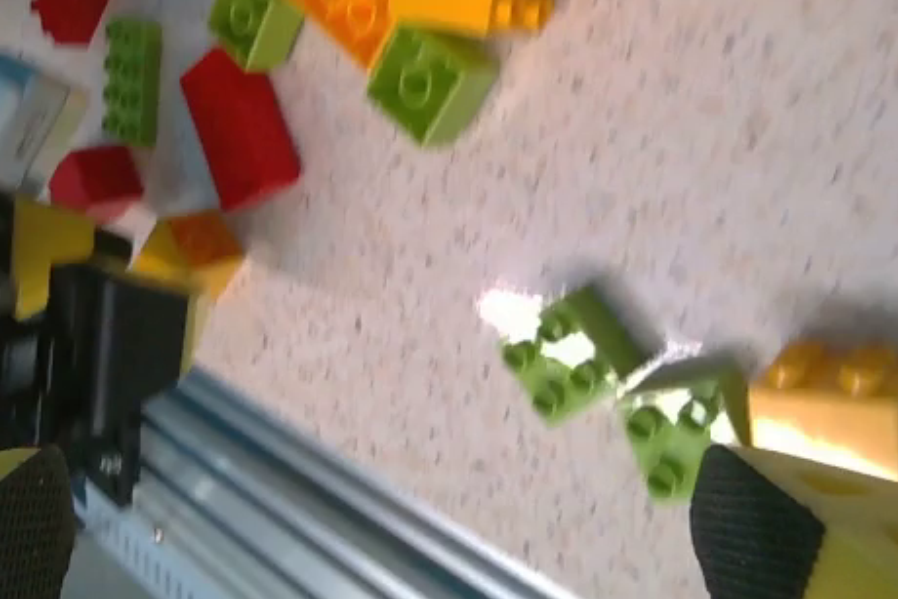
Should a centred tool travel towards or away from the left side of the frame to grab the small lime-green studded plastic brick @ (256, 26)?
towards
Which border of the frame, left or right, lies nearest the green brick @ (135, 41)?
left
